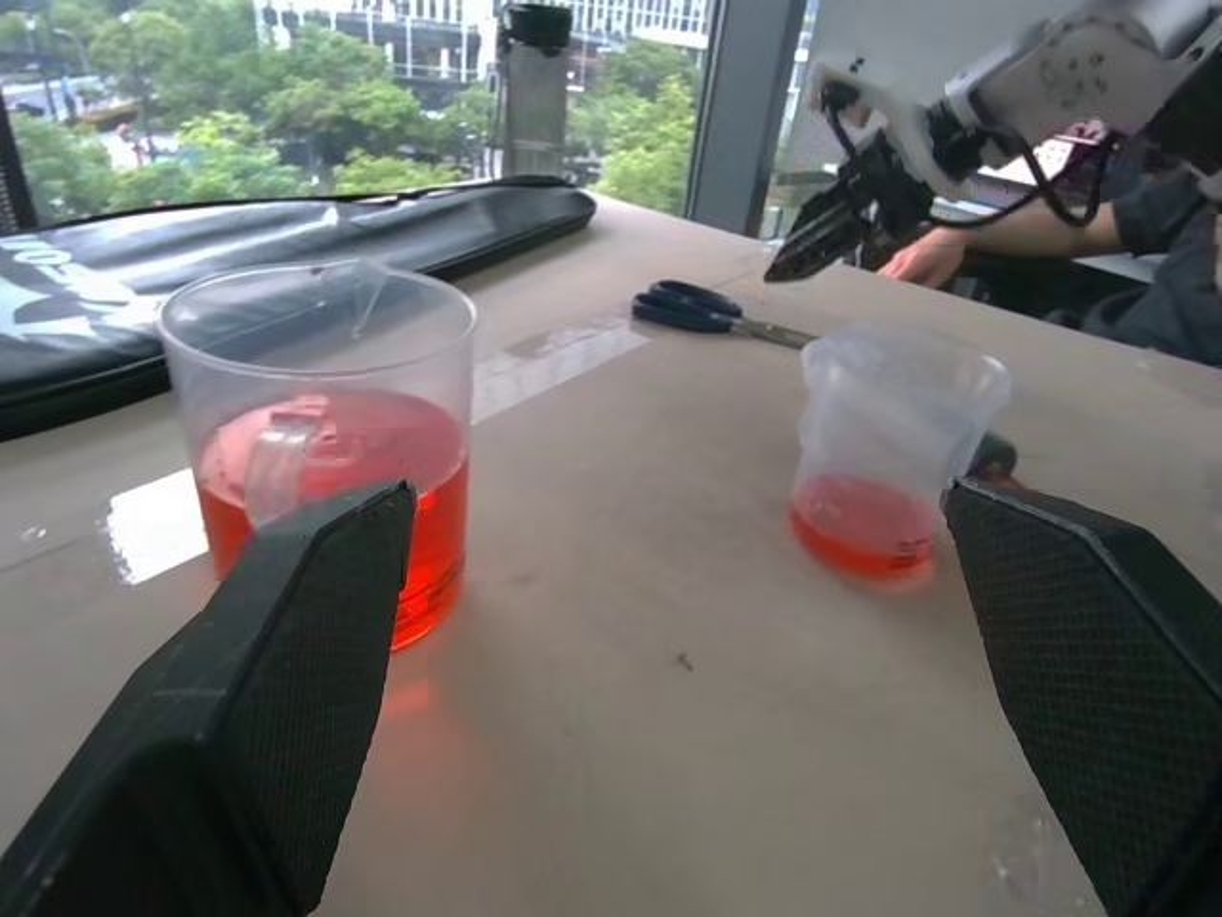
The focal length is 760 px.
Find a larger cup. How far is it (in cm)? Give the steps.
Pixel: (319, 377)
Edge pixels: (189, 447), (466, 456)
Span in pixels = sqrt((466 - 189)^2 + (456 - 447)^2) = 277 px
Real span ≈ 7.2 cm
Depth = focal length * real span / span in pixels = 760 * 7.2 / 277 = 19.8 cm
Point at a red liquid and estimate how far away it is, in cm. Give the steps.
Pixel: (863, 526)
Edge pixels: (791, 503), (932, 551)
Span in pixels = sqrt((932 - 791)^2 + (551 - 503)^2) = 149 px
Real span ≈ 5.8 cm
Depth = focal length * real span / span in pixels = 760 * 5.8 / 149 = 29.6 cm
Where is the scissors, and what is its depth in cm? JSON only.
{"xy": [676, 304], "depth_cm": 50.2}
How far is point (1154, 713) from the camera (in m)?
0.063
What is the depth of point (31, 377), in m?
0.317
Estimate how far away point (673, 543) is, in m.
0.299
